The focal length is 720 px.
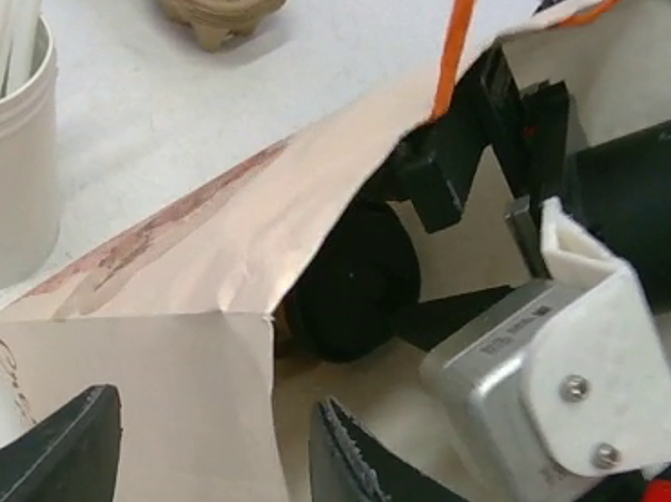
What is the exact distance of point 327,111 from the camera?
0.600m

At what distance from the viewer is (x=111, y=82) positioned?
21.76 inches

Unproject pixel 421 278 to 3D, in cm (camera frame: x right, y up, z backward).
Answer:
(4.3, -1.5, -37.4)

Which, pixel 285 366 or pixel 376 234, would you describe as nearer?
pixel 376 234

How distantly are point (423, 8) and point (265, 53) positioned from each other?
18.2cm

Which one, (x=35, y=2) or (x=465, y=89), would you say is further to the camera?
(x=35, y=2)

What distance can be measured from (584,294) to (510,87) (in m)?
0.111

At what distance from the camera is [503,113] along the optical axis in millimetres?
241

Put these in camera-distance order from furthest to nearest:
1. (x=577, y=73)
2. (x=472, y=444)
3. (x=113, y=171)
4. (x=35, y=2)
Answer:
(x=113, y=171)
(x=35, y=2)
(x=577, y=73)
(x=472, y=444)

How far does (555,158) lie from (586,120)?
6.2 cm

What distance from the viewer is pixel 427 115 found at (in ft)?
0.666

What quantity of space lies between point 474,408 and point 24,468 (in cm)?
9.9

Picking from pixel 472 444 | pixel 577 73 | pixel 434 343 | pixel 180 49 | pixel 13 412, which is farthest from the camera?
pixel 180 49

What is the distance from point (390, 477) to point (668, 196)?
0.500 ft

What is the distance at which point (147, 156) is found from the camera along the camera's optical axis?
1.708ft

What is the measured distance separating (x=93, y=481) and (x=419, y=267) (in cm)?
26.9

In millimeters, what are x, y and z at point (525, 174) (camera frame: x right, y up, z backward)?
(60, 24, -244)

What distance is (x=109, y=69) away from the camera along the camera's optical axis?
0.560 metres

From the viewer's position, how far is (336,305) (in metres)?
0.367

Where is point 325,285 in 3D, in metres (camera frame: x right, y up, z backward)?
(-0.006, -0.018, -0.363)

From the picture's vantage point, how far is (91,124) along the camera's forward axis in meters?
0.523

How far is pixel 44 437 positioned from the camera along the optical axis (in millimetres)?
105

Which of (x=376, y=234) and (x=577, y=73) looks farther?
(x=376, y=234)
